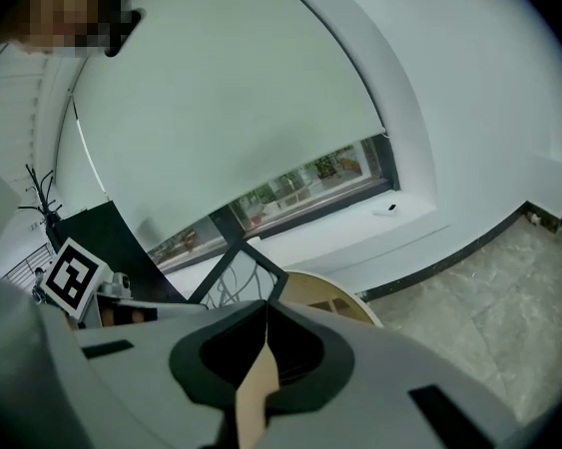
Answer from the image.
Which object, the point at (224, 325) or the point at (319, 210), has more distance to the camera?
The point at (319, 210) is further away.
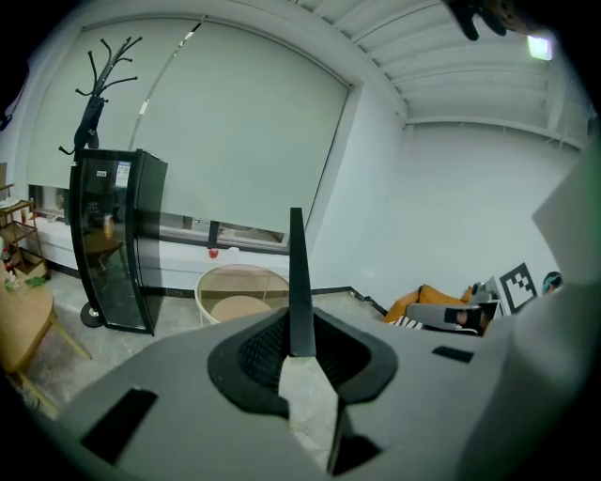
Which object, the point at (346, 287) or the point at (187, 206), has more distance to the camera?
The point at (346, 287) is further away.
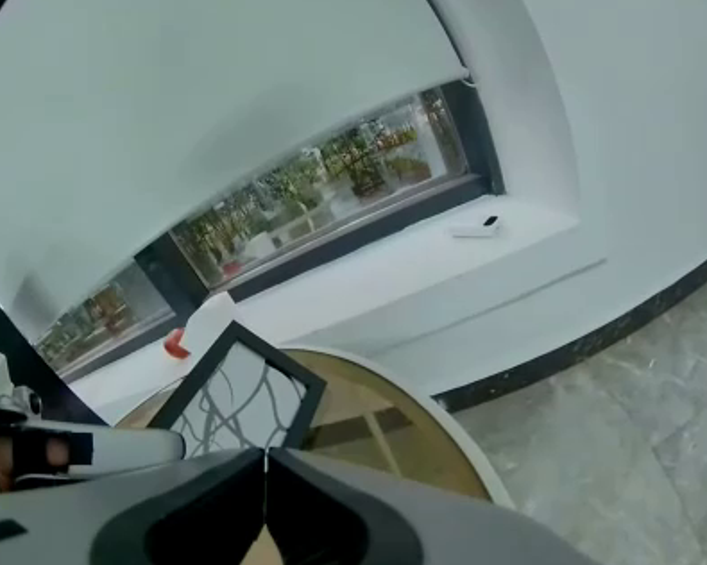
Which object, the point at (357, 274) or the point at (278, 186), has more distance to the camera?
The point at (278, 186) is further away.
